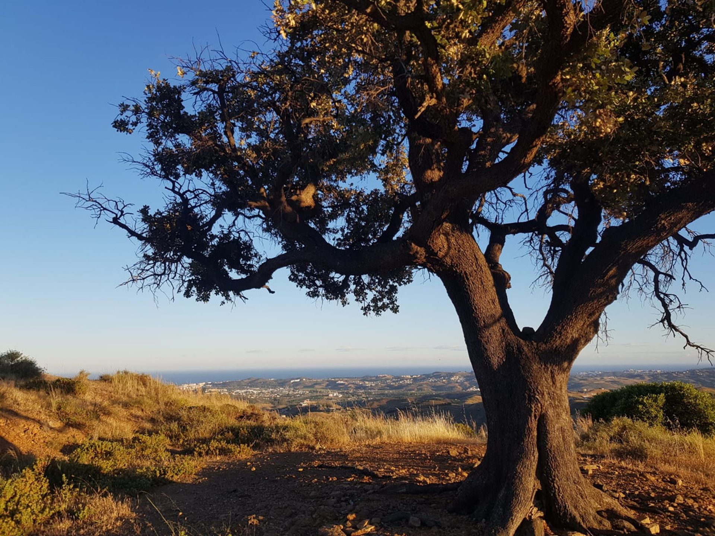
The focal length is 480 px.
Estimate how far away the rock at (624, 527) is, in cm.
516.0
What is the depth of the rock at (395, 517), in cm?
541.4
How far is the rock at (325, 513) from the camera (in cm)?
569.1
